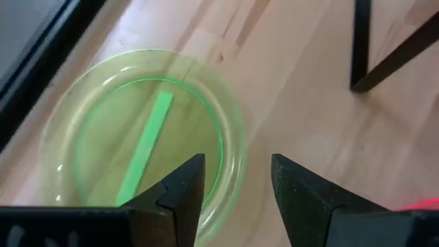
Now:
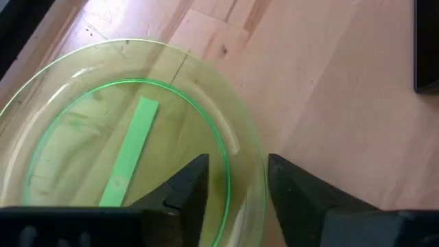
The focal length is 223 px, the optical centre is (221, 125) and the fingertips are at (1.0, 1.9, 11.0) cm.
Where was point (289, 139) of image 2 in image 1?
[264, 123]
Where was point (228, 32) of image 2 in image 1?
[224, 45]
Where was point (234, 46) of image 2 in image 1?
[229, 56]
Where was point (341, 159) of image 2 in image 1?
[296, 137]
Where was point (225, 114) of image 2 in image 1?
[221, 104]
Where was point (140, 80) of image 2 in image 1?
[160, 78]
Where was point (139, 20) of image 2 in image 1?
[159, 35]
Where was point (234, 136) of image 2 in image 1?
[227, 120]
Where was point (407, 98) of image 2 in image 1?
[343, 96]
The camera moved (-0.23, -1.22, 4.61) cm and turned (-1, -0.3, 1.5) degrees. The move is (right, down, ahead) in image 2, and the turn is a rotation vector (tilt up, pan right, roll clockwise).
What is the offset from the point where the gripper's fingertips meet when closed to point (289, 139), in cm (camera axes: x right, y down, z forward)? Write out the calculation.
Same point in image 1: (264, 123)
Lens distortion: small
With the camera's turn undone = (264, 123) rotated by (1, 0.3, -1.5) degrees = (265, 118)
Parallax in x = 265 - 289 = -24 px
Pixels from centre = 265 - 221 = 44 px
Depth = (focal length · move right - pixels from centre · move ahead) / parallax = (223 · (-0.23) - 44 · 4.61) / (-24) = (-51.29 - 202.84) / (-24) = -254.13 / (-24) = 10.6 cm
Right of the camera = (x - centre x) · depth / focal length = (289 - 221) · 10.6 / 223 = 3.2 cm
Down from the camera = (y - centre y) · depth / focal length = (139 - 125) · 10.6 / 223 = 0.7 cm
Offset = (right, down, depth) - fingertips = (3.2, 0.7, 10.6) - (1.0, 1.9, 11.0) = (2.2, -1.2, -0.4) cm
Between the fingers? maybe
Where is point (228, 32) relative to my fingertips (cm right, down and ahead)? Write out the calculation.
Same point in image 1: (224, 45)
Lens distortion: small, but the shift is too small to rely on once the turn is undone
Estimated depth ≈ 12.1 cm
Right of the camera = (x - centre x) · depth / focal length = (228 - 221) · 12.1 / 223 = 0.4 cm
Down from the camera = (y - centre y) · depth / focal length = (32 - 125) · 12.1 / 223 = -5.0 cm
Offset = (right, down, depth) - fingertips = (0.4, -5.0, 12.1) - (1.0, 1.9, 11.0) = (-0.6, -6.9, 1.1) cm
Between the fingers? no
